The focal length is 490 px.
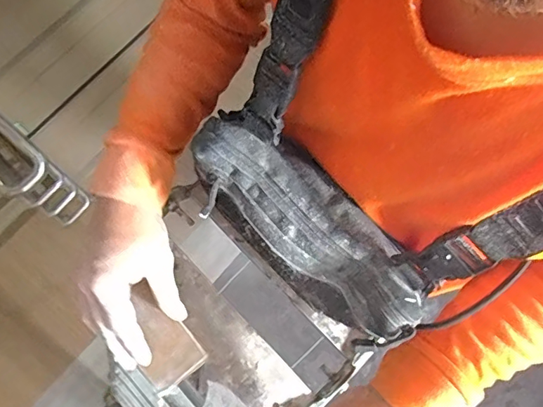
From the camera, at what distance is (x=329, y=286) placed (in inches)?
16.48

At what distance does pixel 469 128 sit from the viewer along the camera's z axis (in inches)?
10.67

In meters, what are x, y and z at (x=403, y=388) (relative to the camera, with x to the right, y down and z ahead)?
(0.116, 0.162, 0.430)

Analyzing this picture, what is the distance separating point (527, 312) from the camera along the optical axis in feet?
1.352

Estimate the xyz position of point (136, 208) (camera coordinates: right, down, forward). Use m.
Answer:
(-0.123, 0.005, 0.446)

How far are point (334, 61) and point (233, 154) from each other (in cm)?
11.5

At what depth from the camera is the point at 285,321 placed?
8.779ft

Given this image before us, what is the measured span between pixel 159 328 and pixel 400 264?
0.251 meters

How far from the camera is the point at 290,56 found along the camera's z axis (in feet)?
1.069

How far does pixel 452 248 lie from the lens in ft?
1.066

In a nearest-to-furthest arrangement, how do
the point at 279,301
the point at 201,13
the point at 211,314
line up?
the point at 201,13 → the point at 211,314 → the point at 279,301

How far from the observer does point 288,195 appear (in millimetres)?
388

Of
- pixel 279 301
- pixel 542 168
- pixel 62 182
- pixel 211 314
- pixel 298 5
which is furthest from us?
pixel 279 301

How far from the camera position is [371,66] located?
0.950ft

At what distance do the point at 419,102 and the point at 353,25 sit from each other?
58mm

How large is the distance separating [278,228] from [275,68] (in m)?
0.130

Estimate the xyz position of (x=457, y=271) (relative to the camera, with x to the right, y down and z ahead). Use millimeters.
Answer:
(126, 46, 331)

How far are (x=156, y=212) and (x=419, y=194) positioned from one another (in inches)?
9.51

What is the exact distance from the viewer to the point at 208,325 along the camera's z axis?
0.551m

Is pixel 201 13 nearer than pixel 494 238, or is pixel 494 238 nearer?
pixel 494 238

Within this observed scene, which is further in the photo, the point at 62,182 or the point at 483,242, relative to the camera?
the point at 62,182

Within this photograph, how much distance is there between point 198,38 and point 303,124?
14.2 centimetres

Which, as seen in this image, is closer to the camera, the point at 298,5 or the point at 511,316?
the point at 298,5
